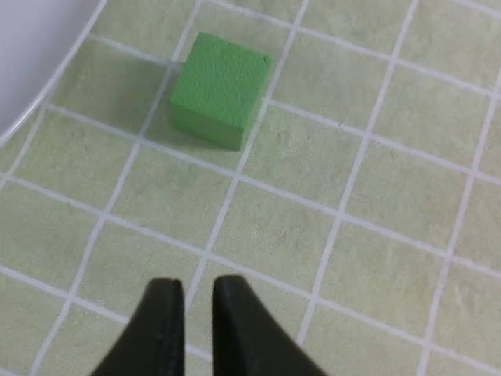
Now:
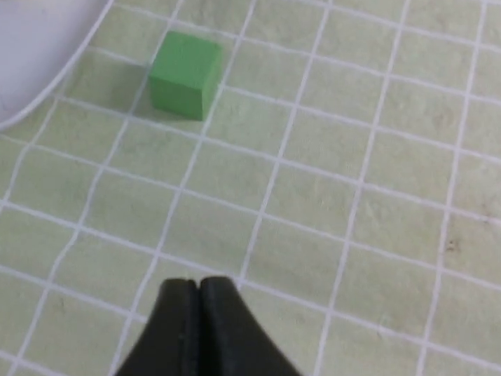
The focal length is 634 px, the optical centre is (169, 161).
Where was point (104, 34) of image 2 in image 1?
[109, 14]
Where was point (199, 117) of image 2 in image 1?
[234, 147]
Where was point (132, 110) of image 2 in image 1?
[144, 130]
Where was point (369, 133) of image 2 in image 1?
[465, 182]
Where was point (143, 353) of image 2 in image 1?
on the gripper
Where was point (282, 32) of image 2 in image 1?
[353, 22]
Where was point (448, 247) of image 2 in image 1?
out of view
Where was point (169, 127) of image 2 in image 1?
[194, 158]
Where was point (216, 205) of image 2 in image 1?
[254, 279]
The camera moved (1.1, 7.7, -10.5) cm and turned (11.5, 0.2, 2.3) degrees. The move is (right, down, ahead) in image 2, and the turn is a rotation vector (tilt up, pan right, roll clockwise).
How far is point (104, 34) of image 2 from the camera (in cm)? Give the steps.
Match in image 1: (109, 14)
Lens distortion: small
Corrected for the turn = (109, 14) rotated by (-11.5, -0.2, -2.3) degrees = (105, 146)
Disparity in y = 146 − 34 = 112 px
Pixels from centre = 146 − 161 = -15 px
Depth = (focal length × move down − pixels from centre × move ahead) / disparity = (634 × 7.7 − (-15) × (-10.5)) / 112 = (4881.8 − 157.5) / 112 = 4724.3 / 112 = 42.2 cm
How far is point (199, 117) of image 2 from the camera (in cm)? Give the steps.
Match in image 1: (234, 147)
Lens distortion: small
Corrected for the turn = (234, 147) rotated by (-11.5, -0.2, -2.3) degrees = (235, 273)
Disparity in y = 273 − 117 = 156 px
Pixels from centre = 273 − 161 = 112 px
Depth = (focal length × move down − pixels from centre × move ahead) / disparity = (634 × 7.7 − 112 × (-10.5)) / 156 = (4881.8 − (-1176)) / 156 = 6057.8 / 156 = 38.8 cm
